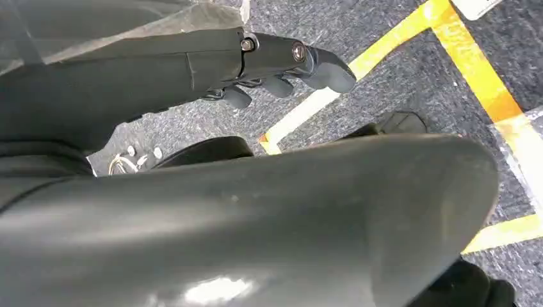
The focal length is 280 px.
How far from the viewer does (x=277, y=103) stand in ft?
2.576

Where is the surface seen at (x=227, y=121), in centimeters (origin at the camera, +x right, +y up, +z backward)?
(-16.3, 11.0, -91.1)

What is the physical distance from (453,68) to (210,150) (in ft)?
1.807

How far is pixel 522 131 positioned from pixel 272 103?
561 mm

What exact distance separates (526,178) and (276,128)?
57.0 cm

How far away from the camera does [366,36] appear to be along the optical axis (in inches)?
24.08

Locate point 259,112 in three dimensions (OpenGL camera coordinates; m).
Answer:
(-0.052, 0.129, -0.827)

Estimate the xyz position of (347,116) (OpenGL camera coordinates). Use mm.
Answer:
(175, 95, -681)

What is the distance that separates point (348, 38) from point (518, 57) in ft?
1.050

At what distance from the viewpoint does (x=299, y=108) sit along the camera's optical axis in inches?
29.45

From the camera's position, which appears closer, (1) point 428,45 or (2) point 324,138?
(1) point 428,45

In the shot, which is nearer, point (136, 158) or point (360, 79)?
point (360, 79)

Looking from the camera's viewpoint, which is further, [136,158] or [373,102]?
[136,158]

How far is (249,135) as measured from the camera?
2.850 feet

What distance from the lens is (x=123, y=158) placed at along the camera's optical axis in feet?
4.484

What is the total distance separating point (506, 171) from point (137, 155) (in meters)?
1.348

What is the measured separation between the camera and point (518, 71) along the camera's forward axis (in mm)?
486

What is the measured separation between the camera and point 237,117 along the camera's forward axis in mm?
881

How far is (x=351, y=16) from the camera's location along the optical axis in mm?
620

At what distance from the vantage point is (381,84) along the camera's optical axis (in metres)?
0.618

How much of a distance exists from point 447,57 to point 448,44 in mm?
24
